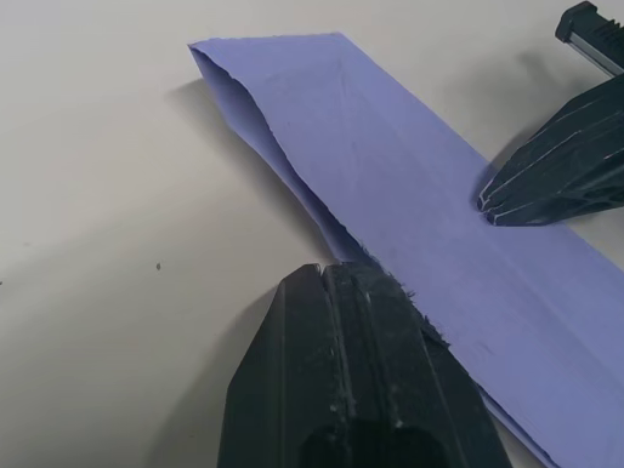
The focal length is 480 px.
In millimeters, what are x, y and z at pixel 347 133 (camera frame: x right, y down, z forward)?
(10, -28, 134)

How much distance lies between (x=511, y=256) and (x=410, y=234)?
1.27 inches

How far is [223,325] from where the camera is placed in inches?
3.85

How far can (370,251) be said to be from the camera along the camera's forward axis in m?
0.11

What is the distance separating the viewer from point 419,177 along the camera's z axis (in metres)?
0.14

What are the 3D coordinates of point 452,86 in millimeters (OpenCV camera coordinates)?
(51, -54, 177)

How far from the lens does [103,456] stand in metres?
0.08

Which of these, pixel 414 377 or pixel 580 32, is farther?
pixel 580 32

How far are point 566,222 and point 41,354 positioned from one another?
0.15 meters

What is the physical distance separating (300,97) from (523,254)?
75 mm

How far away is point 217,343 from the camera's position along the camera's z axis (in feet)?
0.31

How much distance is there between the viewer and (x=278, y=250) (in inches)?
4.38

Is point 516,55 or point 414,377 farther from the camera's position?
point 516,55

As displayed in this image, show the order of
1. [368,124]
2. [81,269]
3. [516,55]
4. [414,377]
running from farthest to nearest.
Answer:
[516,55], [368,124], [81,269], [414,377]

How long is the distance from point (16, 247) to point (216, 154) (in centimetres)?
5.1

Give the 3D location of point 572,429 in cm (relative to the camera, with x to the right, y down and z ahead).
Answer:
(5.6, 4.2, 10.3)

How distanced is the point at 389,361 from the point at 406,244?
0.06 m

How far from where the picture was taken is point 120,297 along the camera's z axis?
9.6 centimetres

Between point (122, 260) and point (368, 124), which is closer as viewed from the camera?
point (122, 260)

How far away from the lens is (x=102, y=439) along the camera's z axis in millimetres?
82

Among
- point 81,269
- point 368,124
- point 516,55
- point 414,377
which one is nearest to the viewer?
point 414,377

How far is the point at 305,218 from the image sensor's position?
0.12 meters

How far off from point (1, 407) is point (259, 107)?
0.09m
